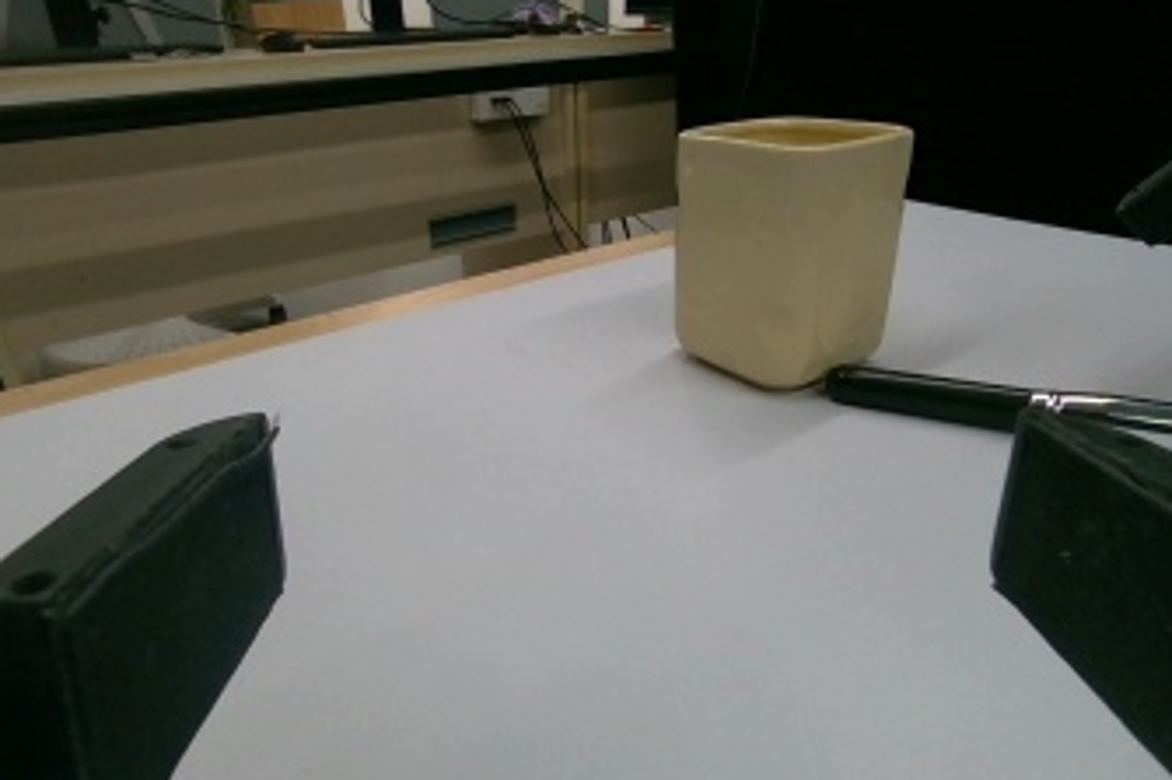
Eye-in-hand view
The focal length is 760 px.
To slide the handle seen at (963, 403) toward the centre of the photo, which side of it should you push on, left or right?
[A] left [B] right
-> [B] right
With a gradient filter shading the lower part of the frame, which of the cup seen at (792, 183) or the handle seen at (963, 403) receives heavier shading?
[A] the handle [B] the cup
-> [A] the handle
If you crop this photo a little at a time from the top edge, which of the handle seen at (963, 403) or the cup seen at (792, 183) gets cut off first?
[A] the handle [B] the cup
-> [B] the cup
